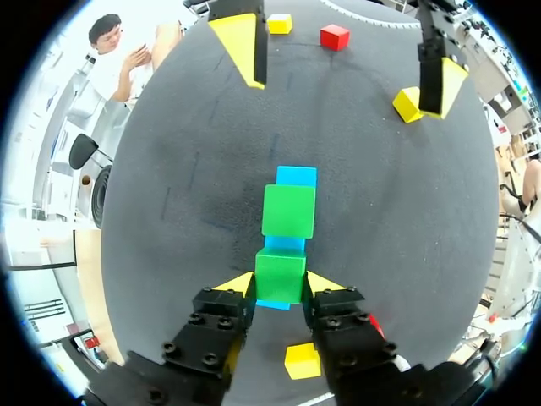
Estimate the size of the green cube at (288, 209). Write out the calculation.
Actual span ≈ 3.1 cm
Edges: (287, 236), (290, 185)
Span in the image = sqrt((290 - 287)^2 + (236 - 185)^2) = 51 px
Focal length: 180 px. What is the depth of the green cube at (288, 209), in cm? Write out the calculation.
Depth = focal length * actual span / span in the image = 180 * 3.1 / 51 = 10.9 cm
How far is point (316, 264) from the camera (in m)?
0.157
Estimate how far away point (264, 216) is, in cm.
10.9
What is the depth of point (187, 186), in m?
0.181
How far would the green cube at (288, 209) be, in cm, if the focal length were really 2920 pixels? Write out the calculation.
Depth = focal length * actual span / span in the image = 2920 * 3.1 / 51 = 177.5 cm
